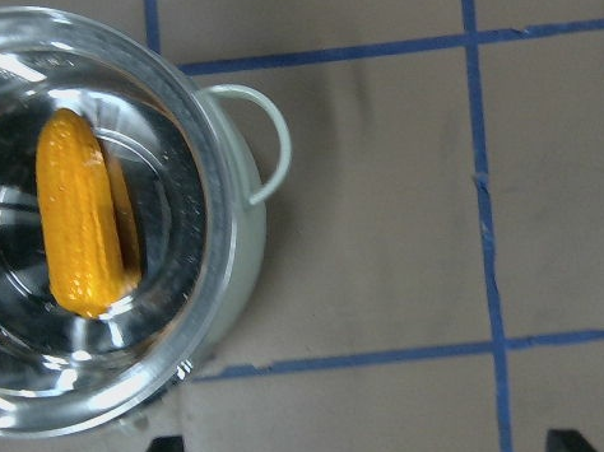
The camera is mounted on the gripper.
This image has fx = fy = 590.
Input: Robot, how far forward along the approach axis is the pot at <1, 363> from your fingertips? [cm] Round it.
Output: Roughly 21 cm ahead of the tips.
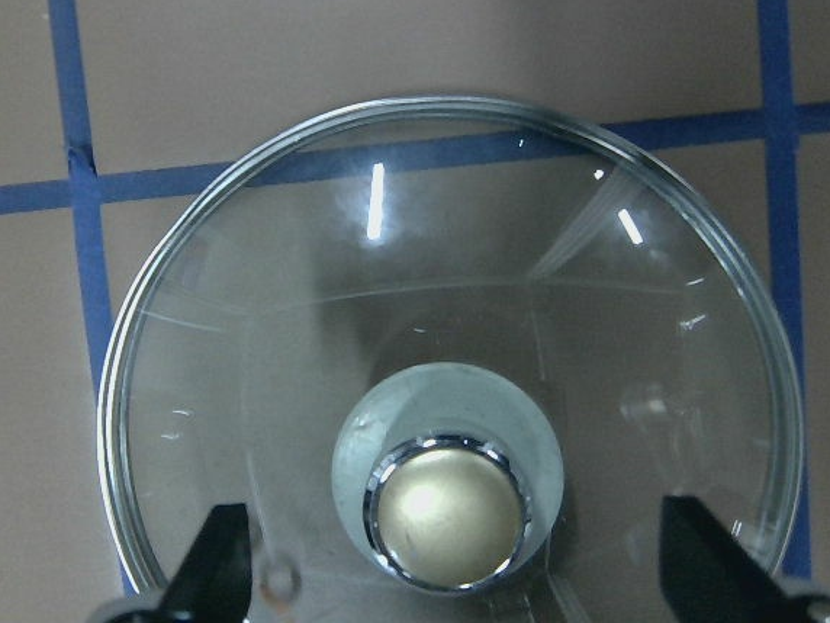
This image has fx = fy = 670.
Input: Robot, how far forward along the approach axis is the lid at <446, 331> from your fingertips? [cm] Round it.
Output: Roughly 9 cm ahead of the tips.
